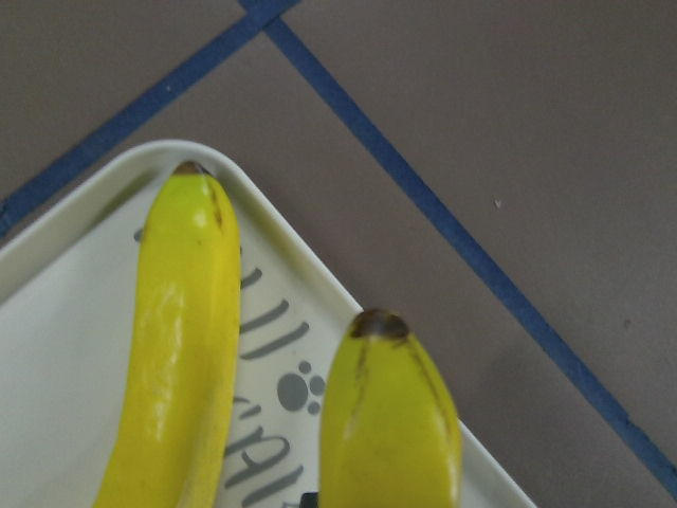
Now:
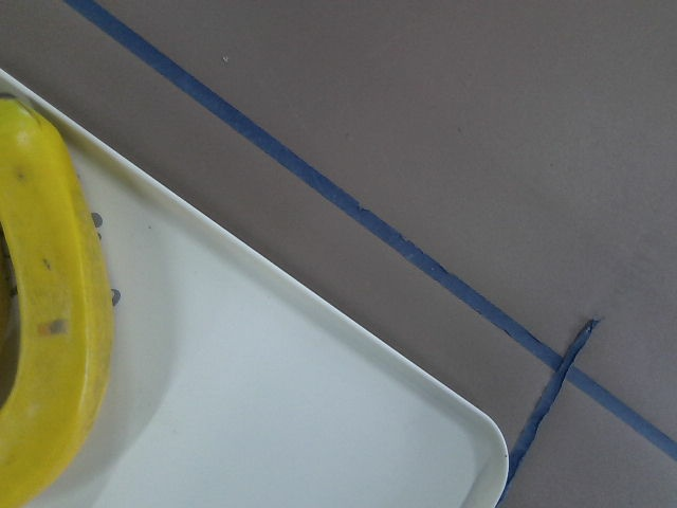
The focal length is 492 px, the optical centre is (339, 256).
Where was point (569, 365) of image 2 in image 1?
out of view
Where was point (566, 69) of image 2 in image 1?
out of view
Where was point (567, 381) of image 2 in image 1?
out of view
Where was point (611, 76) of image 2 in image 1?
out of view
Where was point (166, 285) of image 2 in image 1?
hidden
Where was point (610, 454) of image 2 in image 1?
out of view
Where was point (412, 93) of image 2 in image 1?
out of view
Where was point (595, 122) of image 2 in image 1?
out of view
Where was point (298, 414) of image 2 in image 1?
out of view
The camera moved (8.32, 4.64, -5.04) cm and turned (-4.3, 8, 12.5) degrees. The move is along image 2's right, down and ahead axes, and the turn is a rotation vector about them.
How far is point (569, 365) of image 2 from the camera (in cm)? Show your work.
Match in image 1: out of view, so can't triangulate
Depth by eye ≈ 31.1 cm
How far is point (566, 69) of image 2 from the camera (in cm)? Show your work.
Match in image 1: out of view, so can't triangulate
Depth by eye ≈ 32.5 cm
